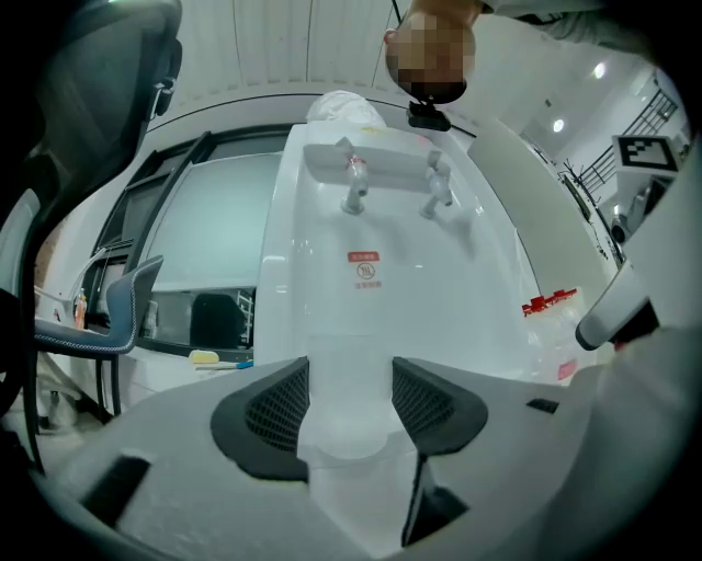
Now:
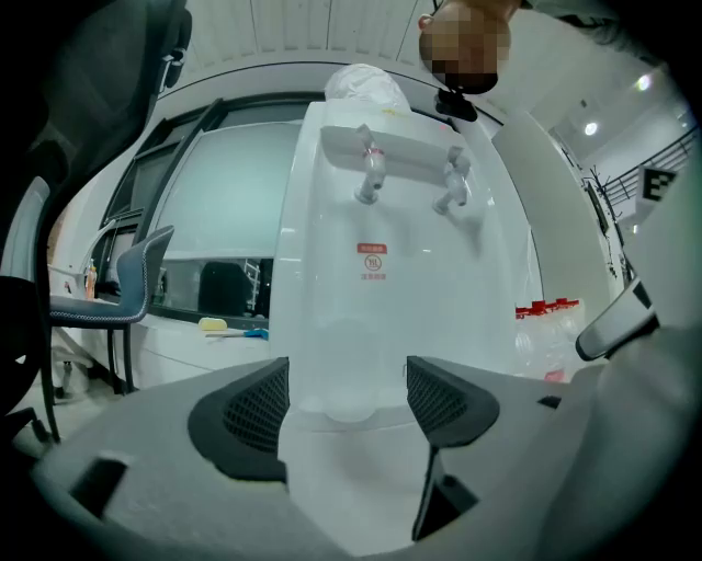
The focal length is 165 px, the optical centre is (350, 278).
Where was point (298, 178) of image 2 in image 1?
[283, 192]
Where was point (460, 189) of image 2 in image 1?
[444, 190]
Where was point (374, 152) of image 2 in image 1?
[356, 162]
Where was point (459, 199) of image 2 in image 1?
[444, 200]
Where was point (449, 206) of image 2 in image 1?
[435, 209]
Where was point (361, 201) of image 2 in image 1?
[348, 212]
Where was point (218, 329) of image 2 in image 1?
[210, 362]
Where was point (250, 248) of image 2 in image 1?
[240, 277]
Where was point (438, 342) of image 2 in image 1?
[446, 349]
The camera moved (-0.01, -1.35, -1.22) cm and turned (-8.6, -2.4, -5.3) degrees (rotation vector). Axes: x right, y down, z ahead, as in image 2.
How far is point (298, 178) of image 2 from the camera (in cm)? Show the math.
Match in image 1: (283, 192)
Lens distortion: too large to triangulate
Depth by eye ≈ 15.7 cm
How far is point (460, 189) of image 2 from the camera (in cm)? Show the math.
Match in image 1: (444, 190)
Lens distortion: too large to triangulate
Depth by eye ≈ 16.4 cm
